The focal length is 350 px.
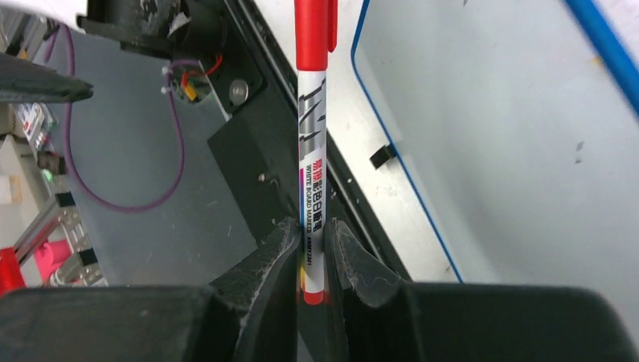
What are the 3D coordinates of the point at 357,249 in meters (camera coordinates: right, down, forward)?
(0.011, 0.020, 0.101)

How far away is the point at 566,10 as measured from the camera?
12.2 cm

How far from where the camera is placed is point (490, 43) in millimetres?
160

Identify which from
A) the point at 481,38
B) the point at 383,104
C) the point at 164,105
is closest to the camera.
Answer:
the point at 481,38

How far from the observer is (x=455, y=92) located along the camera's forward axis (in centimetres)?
19.9

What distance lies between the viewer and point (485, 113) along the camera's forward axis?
0.600 feet

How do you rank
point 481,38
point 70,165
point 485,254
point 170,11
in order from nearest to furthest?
1. point 481,38
2. point 485,254
3. point 170,11
4. point 70,165

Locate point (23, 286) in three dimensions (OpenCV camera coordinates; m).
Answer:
(-0.670, 0.239, 0.782)

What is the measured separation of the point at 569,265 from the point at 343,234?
130 millimetres

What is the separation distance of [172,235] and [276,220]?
202 mm

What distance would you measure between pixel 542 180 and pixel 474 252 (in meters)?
0.105

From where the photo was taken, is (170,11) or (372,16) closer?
(372,16)

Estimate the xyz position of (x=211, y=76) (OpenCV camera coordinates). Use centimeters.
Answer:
(-13.7, -13.3, 44.3)

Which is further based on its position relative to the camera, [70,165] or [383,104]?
[70,165]

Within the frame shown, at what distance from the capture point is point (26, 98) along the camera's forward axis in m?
0.123

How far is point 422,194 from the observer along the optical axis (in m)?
0.302

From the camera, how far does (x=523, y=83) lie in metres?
0.152

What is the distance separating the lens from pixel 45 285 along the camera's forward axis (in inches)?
29.11

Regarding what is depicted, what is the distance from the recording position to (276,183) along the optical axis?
414 millimetres

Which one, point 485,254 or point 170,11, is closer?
point 485,254

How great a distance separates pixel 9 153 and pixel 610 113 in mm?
2714

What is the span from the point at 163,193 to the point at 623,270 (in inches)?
20.73

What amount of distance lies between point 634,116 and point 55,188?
846 millimetres
